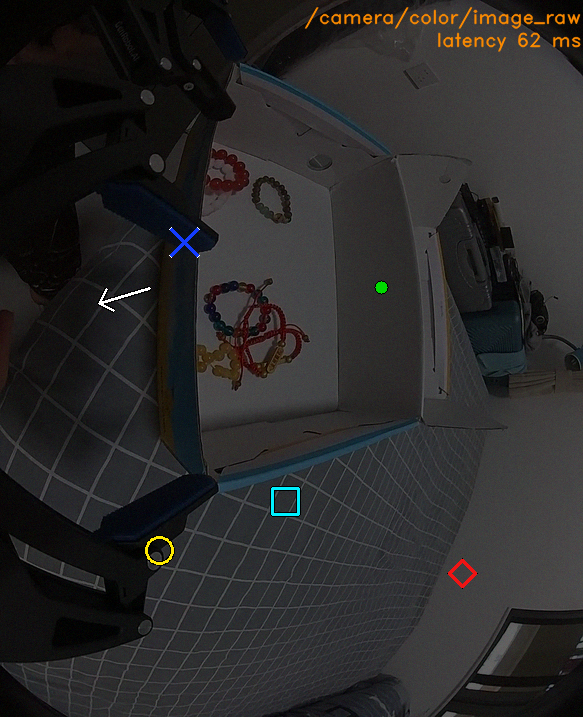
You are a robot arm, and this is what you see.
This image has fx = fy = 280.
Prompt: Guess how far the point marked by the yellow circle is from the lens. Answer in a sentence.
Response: The estimated depth of the point marked by the yellow circle from the camera is 6 centimeters.

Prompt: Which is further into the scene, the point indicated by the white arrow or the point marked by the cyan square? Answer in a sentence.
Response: Out of the point indicated by the white arrow and the point marked by the cyan square, the one further from the camera is the point marked by the cyan square.

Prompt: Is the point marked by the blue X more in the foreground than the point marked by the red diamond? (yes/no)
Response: yes

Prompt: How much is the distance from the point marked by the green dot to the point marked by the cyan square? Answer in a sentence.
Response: Between the point marked by the green dot and the point marked by the cyan square, the distance is 28 centimeters.

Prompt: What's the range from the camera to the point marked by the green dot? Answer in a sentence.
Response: By my estimate, the point marked by the green dot is 30 centimeters from the camera.

